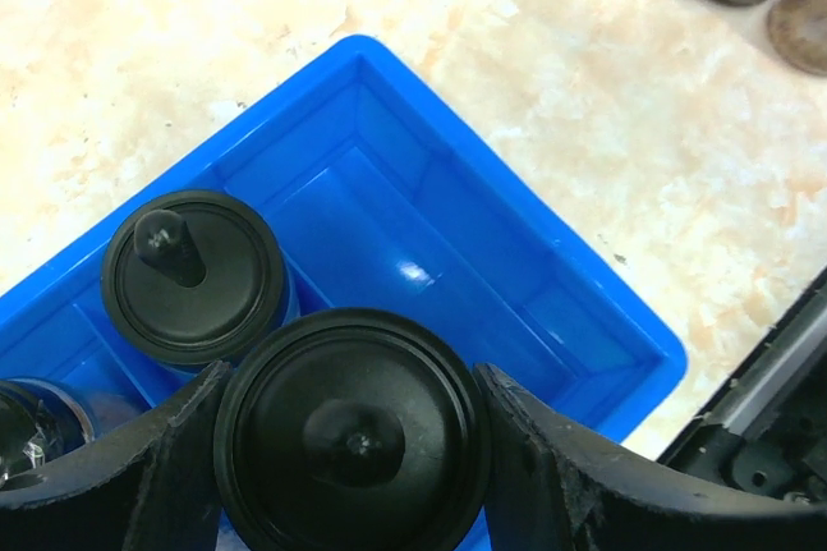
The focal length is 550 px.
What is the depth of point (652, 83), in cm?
33.8
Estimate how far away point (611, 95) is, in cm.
33.6
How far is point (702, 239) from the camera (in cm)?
31.6
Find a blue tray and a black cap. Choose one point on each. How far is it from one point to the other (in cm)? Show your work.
Blue tray: pixel (418, 235), depth ≈ 31.0 cm
Black cap: pixel (192, 278), depth ≈ 17.5 cm
Gap in the image plane ≈ 9.3 cm
Depth gap = 31.0 - 17.5 = 13.5 cm
Total distance = sqrt(gap in the image plane^2 + depth gap^2) = sqrt(9.3^2 + 13.5^2) = 16.4 cm
